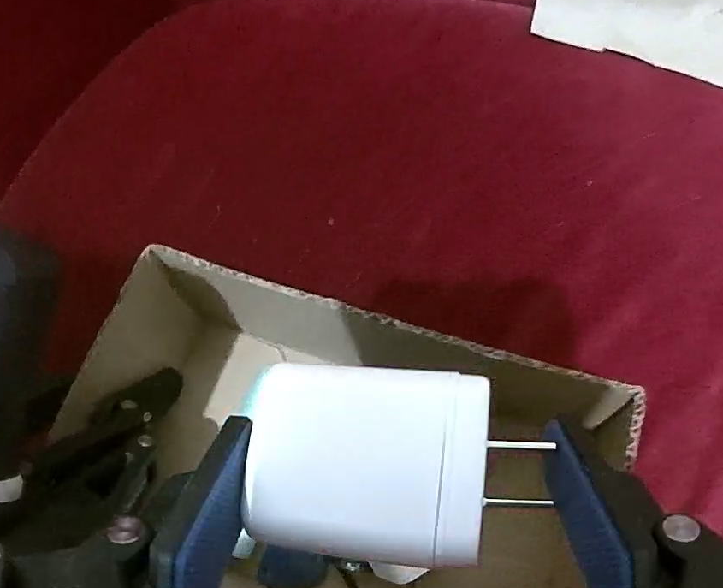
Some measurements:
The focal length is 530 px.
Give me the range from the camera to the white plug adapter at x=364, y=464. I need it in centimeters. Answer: The white plug adapter at x=364, y=464 has a depth from the camera of 10.3 cm.
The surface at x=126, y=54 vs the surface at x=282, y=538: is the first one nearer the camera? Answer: No.
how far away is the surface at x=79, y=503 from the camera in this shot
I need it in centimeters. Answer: From where the picture was taken, the surface at x=79, y=503 is about 14.3 cm away.
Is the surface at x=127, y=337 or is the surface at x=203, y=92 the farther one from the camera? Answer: Depth comparison of the surface at x=127, y=337 and the surface at x=203, y=92: the farther is the surface at x=203, y=92.
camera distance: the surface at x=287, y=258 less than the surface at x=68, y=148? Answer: Yes.
